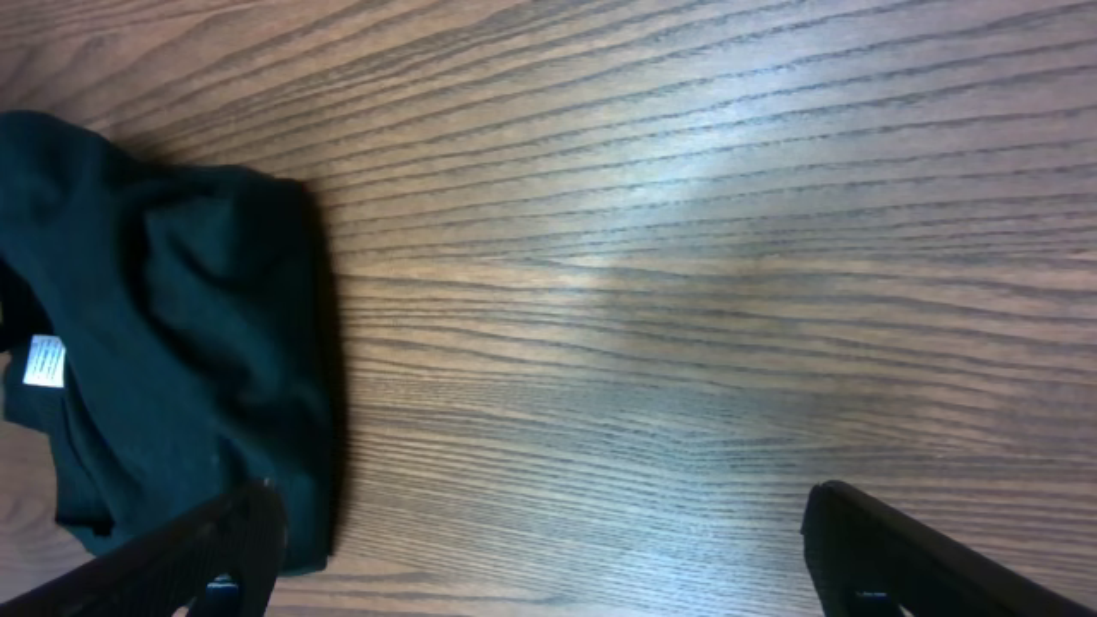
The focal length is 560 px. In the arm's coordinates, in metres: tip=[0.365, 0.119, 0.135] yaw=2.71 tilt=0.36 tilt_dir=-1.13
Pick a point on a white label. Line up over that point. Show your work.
White label: at (40, 360)
Where the gripper would land: (642, 325)
Gap right in the picture ≈ -0.296 m
Gap up in the picture ≈ -0.029 m
Picture right, in the arm's axes = (cos(yaw), sin(yaw)) = (cos(2.71), sin(2.71)) = (-0.908, 0.418)
Picture up, in the arm's axes = (-sin(yaw), cos(yaw)) = (-0.418, -0.908)
Move = gap right × picture right + gap up × picture up = -0.296 × (-0.908, 0.418) + (-0.029) × (-0.418, -0.908) = (0.281, -0.097) m
New position = tip + move = (0.365, 0.119) + (0.281, -0.097) = (0.646, 0.022) m
Length of the move = √(0.281² + (-0.097)²) = 0.297 m
Already lined up (within 0.02 m)? 0.297 ≥ 0.02, so no
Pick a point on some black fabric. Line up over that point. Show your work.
Black fabric: at (158, 254)
Where the gripper would land: (642, 325)
Gap right in the picture ≈ -0.204 m
Gap up in the picture ≈ 0.028 m
Picture right, in the arm's axes = (cos(yaw), sin(yaw)) = (cos(2.71), sin(2.71)) = (-0.908, 0.418)
Picture up, in the arm's axes = (-sin(yaw), cos(yaw)) = (-0.418, -0.908)
Move = gap right × picture right + gap up × picture up = -0.204 × (-0.908, 0.418) + 0.028 × (-0.418, -0.908) = (0.174, -0.111) m
New position = tip + move = (0.365, 0.119) + (0.174, -0.111) = (0.539, 0.008) m
Length of the move = √(0.174² + (-0.111)²) = 0.206 m
Already lined up (within 0.02 m)? 0.206 ≥ 0.02, so no
